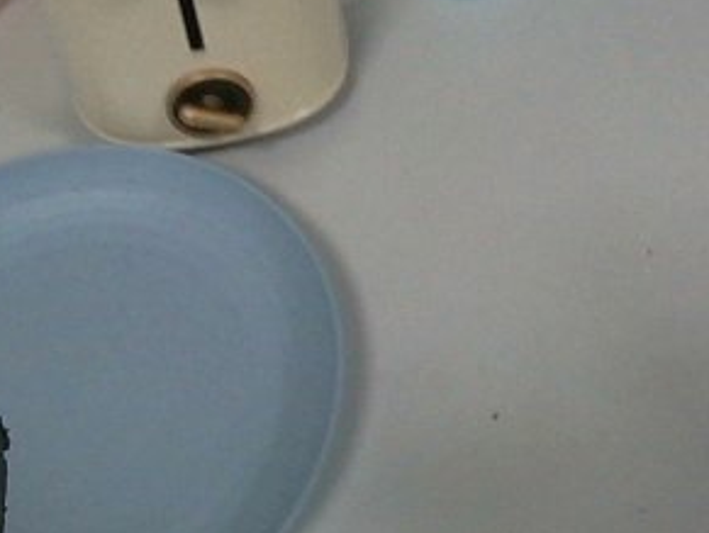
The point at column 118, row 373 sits 38.9 centimeters from the camera.
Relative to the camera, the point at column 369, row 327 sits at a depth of 40.1 centimeters.
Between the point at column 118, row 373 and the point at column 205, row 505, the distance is 6.8 centimeters.
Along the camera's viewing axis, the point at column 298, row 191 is 44.4 centimeters out.
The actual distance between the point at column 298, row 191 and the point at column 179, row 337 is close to 9.1 centimeters.
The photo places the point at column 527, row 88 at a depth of 47.6 centimeters.
